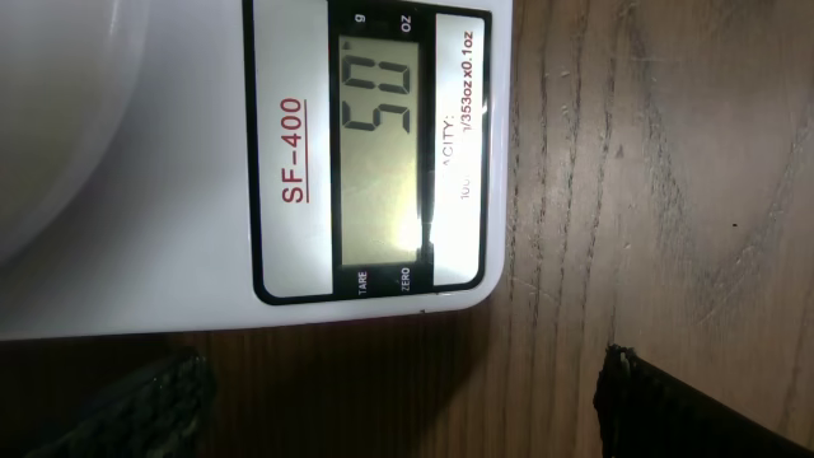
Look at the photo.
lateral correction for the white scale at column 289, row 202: left
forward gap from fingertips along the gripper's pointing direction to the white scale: 1.4 cm
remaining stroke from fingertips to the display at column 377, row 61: 3.0 cm
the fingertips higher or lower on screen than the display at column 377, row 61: lower
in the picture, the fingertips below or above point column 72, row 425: above
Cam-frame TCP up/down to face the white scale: up
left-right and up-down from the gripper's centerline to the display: 0.6 cm to the left; 6.5 cm up
